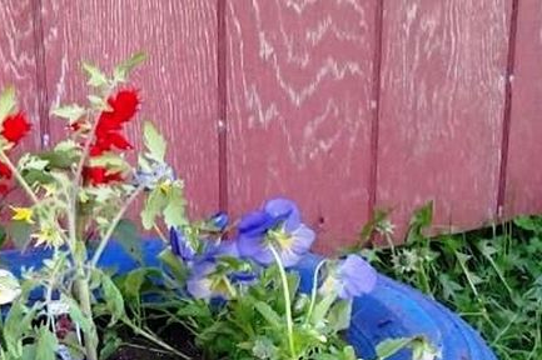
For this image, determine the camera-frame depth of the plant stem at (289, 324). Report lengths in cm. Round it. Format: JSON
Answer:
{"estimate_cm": 159}
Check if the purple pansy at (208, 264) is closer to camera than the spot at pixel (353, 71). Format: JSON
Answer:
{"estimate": true}
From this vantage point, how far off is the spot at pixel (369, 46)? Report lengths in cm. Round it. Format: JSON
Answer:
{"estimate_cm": 218}
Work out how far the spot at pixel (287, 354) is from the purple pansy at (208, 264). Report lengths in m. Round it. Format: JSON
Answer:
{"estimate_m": 0.13}
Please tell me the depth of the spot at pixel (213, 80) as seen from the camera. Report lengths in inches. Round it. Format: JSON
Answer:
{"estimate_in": 82}
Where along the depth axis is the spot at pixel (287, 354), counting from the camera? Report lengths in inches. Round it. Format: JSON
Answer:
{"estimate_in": 63}
